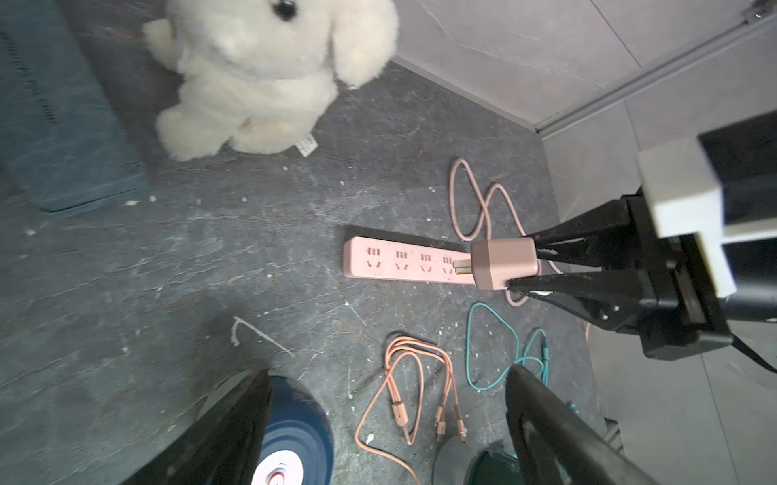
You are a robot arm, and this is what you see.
### Which way, right or left in the camera view, would the pink plug adapter need to slide to close the horizontal gap with the navy grinder?
(A) right (B) left
(B) left

### Would it be wrong to say the gripper is to the left of the pink plug adapter in the wrist camera image?
(A) yes (B) no
(B) no

### As the wrist camera sees it, which direction, right or left, brings the gripper toward contact with the navy grinder?
(A) right (B) left
(B) left

